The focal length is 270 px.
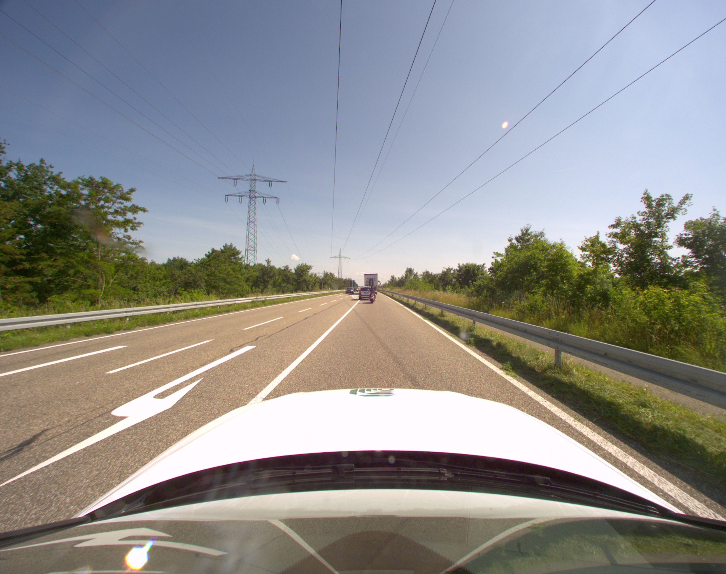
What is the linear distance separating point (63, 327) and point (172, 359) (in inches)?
233

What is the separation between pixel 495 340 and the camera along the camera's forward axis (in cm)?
685

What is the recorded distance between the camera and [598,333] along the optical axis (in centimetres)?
777

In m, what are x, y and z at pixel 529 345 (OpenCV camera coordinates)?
(4.14, 1.51, 6.95)

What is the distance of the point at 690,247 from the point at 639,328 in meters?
6.30

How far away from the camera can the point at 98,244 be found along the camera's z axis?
2049 centimetres

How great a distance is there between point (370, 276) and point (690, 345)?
47.4 metres

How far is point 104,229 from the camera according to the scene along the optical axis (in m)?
17.4

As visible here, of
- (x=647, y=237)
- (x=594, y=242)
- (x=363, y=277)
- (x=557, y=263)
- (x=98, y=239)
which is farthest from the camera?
(x=363, y=277)

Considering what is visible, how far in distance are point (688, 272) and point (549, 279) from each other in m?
4.97

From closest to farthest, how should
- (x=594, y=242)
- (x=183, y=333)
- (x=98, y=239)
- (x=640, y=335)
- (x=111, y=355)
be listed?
(x=111, y=355) < (x=640, y=335) < (x=183, y=333) < (x=594, y=242) < (x=98, y=239)

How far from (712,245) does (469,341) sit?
33.0ft

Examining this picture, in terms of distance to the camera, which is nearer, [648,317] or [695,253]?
[648,317]

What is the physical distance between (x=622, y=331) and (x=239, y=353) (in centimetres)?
1031

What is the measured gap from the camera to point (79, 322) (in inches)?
341

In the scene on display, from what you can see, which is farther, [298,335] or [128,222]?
[128,222]

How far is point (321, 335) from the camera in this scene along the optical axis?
8.46 m

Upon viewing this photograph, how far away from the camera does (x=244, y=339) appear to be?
7.98 meters

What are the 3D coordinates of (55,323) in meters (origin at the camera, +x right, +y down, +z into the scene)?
(-9.46, 1.12, 8.21)

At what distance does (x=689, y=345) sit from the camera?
18.8 ft

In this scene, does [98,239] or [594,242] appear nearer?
[594,242]

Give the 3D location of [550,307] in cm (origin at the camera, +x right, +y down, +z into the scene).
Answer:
(745, 90, 1112)

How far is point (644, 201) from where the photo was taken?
32.4ft
